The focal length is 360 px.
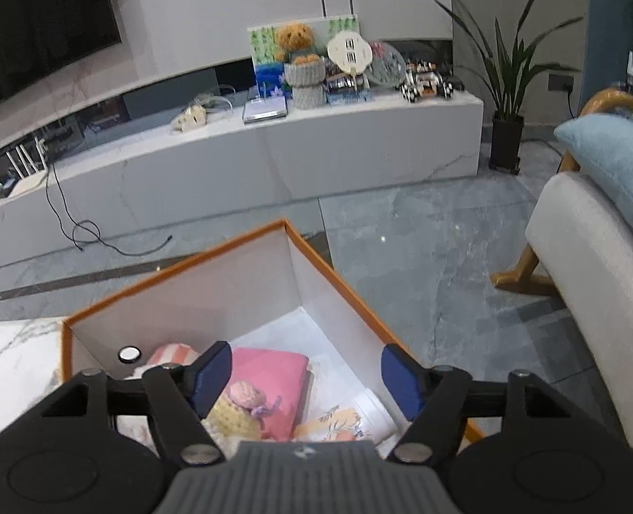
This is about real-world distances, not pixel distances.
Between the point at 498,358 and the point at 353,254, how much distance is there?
50.4 centimetres

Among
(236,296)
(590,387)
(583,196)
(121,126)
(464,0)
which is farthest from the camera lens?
(121,126)

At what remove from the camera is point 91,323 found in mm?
257

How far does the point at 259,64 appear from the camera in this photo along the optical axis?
1.17 metres

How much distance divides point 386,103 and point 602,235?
2.893 ft

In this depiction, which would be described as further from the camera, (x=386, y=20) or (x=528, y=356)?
(x=386, y=20)

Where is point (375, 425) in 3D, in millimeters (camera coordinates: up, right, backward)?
(-126, 45, -250)

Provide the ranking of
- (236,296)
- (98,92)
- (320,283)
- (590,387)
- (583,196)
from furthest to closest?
(98,92)
(590,387)
(583,196)
(236,296)
(320,283)

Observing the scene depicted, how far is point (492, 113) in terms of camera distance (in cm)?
134.0

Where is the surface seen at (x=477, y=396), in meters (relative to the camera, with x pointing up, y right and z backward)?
(-0.036, 0.042, -0.082)

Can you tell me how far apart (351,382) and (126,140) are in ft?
4.43

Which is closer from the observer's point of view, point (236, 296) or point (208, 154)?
point (236, 296)

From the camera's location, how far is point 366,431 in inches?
9.75

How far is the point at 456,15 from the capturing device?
3.381ft

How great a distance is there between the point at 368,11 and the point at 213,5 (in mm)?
556

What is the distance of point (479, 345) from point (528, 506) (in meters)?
0.82

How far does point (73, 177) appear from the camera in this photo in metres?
1.09

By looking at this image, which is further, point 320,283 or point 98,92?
point 98,92

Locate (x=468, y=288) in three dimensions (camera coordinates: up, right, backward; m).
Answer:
(-0.082, 0.400, -0.896)

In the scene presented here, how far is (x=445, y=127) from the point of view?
3.793ft

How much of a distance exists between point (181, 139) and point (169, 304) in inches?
39.19

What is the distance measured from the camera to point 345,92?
115.2 centimetres

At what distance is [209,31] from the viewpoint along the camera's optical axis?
1074 millimetres
